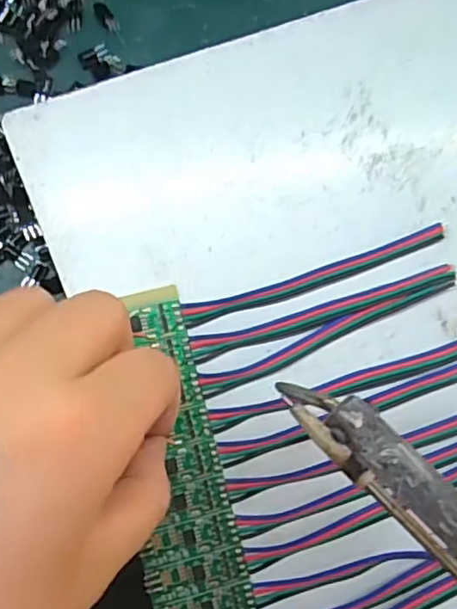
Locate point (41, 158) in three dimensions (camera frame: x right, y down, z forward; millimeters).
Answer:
(-61, -48, 209)

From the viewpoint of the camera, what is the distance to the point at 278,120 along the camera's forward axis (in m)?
0.22

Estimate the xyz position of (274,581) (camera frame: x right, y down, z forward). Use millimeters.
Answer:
(15, 93, 204)

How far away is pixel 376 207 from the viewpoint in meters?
0.22

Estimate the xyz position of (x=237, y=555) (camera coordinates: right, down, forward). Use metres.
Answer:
(0.003, 0.083, 0.203)

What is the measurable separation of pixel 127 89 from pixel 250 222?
6.0 centimetres

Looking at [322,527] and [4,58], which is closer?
[322,527]

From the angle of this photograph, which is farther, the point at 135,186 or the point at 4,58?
the point at 4,58

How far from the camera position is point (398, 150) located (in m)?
0.23

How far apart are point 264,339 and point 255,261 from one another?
2.7cm

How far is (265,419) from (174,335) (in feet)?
0.14

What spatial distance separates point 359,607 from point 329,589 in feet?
0.04

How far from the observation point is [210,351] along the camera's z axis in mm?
210

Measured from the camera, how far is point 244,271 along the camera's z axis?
214 millimetres

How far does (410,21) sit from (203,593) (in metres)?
0.21

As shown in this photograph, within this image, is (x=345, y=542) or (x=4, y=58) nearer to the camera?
(x=345, y=542)

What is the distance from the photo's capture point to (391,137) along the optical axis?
226 millimetres

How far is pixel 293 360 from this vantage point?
0.702 feet

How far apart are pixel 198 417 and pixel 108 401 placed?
72mm

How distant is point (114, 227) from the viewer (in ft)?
0.69

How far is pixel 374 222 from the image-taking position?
221 millimetres
